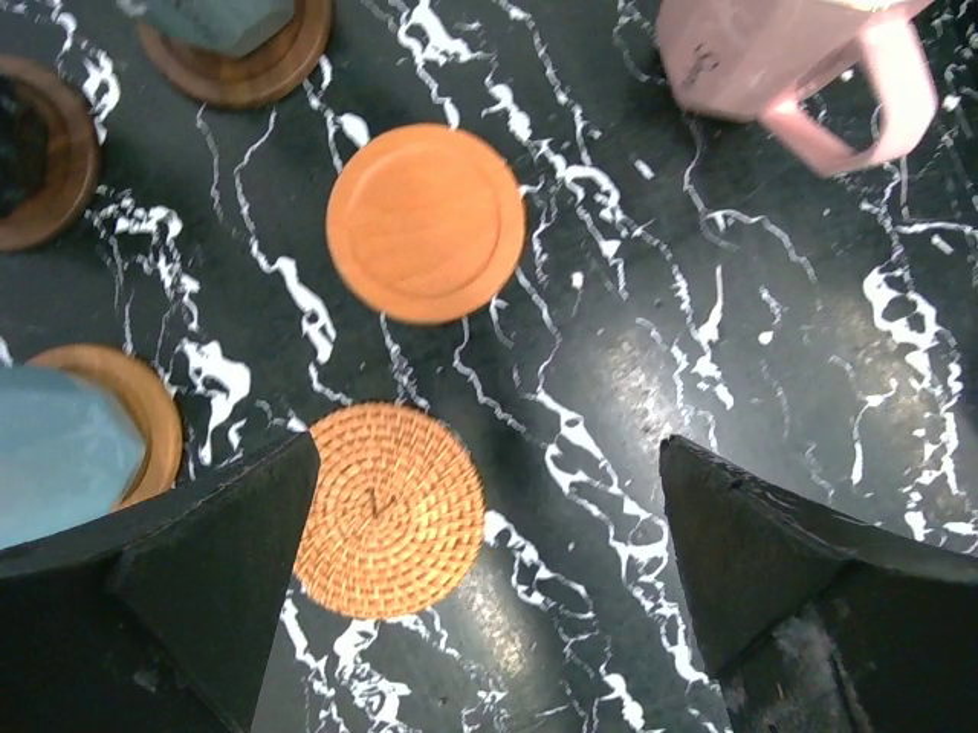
Once the photo is flipped left to right, which side of the frame holds the smooth wooden coaster @ (107, 367), left or right?
a. right
b. left

a

If you were aiming the camera, would you swing it left or right to put the brown coaster @ (52, 209) dead centre?
a. left
b. right

a

Where would you grab the brown coaster @ (52, 209), its left or right side, to pull it in toward the middle of the image?
a. right
b. left

a

Gust hitting the light blue cup @ (72, 449) on its centre-facing side: would it move right or left in the photo?
a. right
b. left

b

